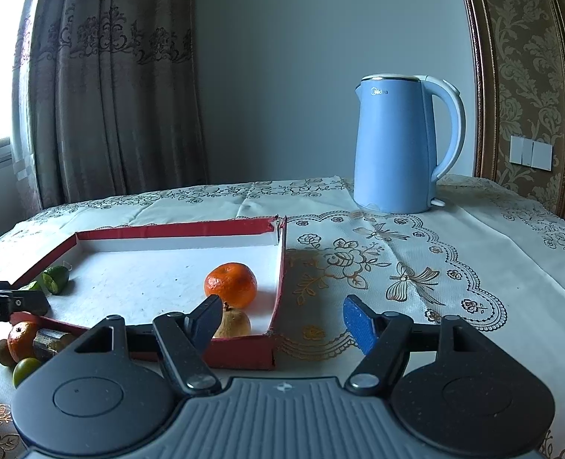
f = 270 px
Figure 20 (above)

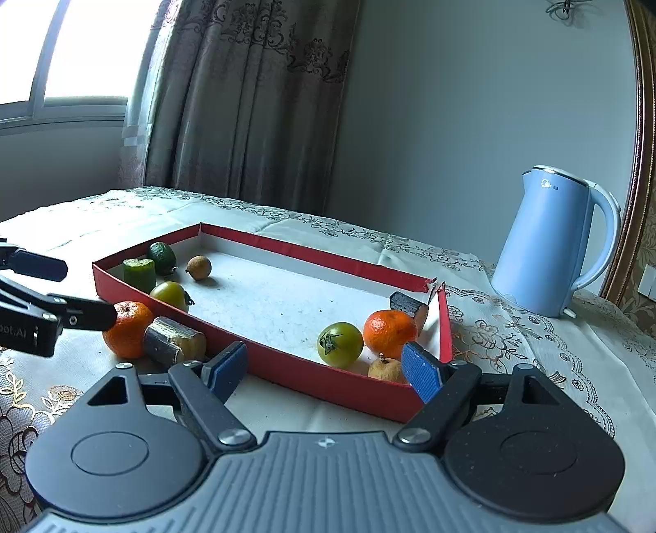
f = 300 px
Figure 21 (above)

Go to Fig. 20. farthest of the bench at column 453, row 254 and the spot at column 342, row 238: the spot at column 342, row 238
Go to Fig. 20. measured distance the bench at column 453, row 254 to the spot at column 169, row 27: 55 inches
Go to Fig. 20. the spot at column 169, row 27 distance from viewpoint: 38 inches
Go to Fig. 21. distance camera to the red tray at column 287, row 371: 7 inches
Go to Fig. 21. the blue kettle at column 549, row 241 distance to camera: 15 inches
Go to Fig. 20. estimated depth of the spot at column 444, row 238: 13 inches
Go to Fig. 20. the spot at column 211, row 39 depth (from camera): 43 inches
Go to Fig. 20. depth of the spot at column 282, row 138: 46 inches
